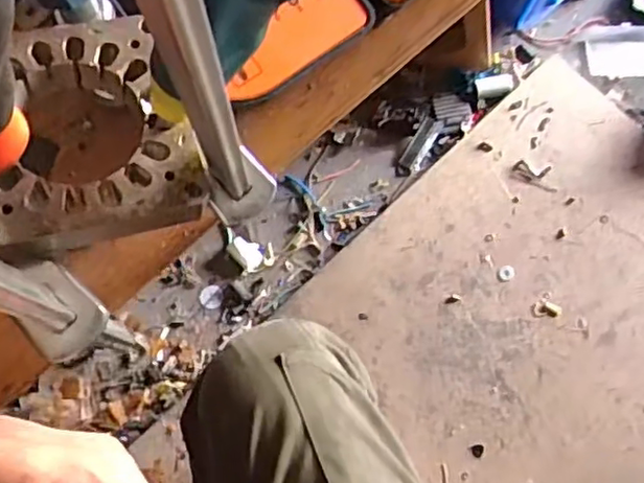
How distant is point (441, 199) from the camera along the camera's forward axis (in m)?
1.061

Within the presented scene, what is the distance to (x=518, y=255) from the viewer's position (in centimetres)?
104.4

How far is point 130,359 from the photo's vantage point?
0.996 meters

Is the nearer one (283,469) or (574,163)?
(283,469)

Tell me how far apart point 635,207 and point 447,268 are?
0.316m

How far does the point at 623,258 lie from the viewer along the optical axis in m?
1.048

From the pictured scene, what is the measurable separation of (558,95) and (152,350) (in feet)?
2.521

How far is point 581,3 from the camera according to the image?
3.936 ft

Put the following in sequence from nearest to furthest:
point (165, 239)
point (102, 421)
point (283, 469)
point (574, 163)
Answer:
point (165, 239), point (283, 469), point (102, 421), point (574, 163)

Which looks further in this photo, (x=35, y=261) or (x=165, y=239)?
(x=165, y=239)

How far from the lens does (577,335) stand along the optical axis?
3.298 ft

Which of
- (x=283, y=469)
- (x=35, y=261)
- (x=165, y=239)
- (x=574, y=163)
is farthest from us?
(x=574, y=163)

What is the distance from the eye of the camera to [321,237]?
1.057 m

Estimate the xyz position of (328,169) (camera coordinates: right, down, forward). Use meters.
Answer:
(0.011, -0.115, 1.088)

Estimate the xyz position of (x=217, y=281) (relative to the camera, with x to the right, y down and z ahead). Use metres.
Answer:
(-0.159, 0.061, 1.029)

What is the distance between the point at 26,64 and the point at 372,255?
832mm

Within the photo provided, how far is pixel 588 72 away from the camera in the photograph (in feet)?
3.841

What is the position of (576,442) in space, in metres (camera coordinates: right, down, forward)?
(0.359, 0.284, 0.969)

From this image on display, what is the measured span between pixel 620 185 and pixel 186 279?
693 millimetres

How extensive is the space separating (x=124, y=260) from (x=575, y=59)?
106.8 centimetres

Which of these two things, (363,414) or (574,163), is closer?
(363,414)

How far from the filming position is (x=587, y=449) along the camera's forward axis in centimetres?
96.8

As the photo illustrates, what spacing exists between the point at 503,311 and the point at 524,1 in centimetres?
49.1
